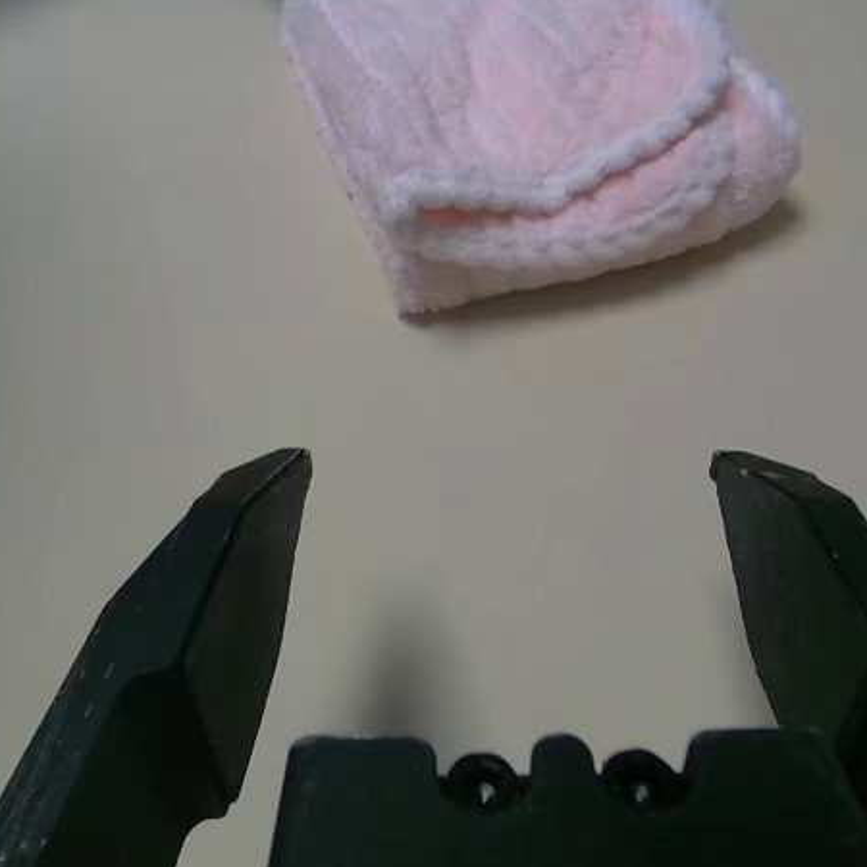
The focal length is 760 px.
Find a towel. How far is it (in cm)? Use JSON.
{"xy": [544, 118], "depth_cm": 21.5}
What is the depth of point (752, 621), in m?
0.107
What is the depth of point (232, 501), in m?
0.101
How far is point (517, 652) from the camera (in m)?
0.151
